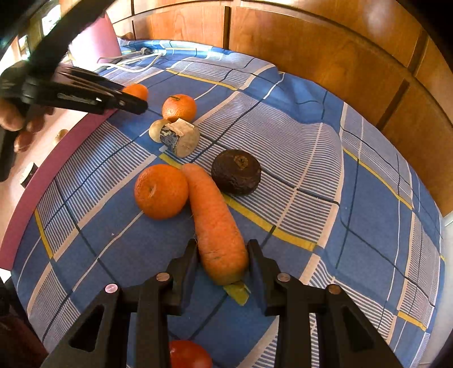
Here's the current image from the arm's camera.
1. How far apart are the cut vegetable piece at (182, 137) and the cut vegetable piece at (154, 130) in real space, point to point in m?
0.038 m
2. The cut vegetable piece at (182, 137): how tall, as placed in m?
0.026 m
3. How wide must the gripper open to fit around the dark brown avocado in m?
0.040 m
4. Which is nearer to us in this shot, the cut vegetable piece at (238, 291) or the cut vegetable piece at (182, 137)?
the cut vegetable piece at (238, 291)
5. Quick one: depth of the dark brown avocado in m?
0.135 m
